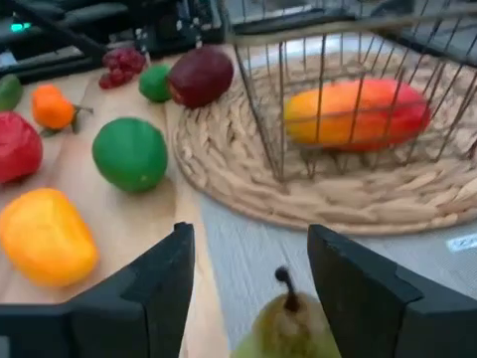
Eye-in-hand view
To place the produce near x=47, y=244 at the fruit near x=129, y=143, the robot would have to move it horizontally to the right in the image.
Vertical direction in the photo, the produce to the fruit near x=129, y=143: up.
